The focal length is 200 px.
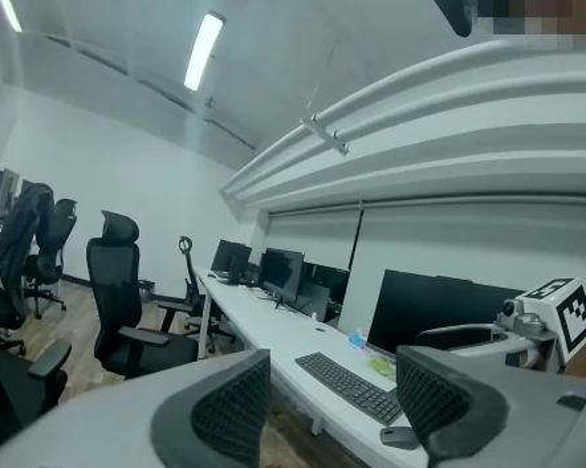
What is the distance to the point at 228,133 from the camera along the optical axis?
3778 millimetres

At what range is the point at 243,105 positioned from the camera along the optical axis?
3.063 meters

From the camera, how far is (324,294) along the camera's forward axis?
1.355 meters

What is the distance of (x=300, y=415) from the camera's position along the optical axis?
1.183m

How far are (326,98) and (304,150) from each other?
4.392ft

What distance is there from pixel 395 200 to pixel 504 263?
86.8cm

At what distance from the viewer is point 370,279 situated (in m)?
1.397

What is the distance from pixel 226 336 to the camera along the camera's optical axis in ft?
7.583

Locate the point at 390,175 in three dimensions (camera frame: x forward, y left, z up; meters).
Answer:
(1.267, -0.665, 0.424)

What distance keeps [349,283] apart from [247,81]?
2.986 meters

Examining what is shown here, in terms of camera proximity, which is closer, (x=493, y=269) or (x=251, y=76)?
(x=493, y=269)

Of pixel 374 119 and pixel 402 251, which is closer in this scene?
pixel 374 119

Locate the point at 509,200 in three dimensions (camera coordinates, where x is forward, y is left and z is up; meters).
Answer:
(0.715, -1.184, 0.226)

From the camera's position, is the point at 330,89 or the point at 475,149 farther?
the point at 330,89

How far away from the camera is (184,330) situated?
226.6 centimetres

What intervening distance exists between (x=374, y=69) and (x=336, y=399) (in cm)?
265.2

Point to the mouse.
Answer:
[399, 436]

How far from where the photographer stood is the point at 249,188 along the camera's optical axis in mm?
3203
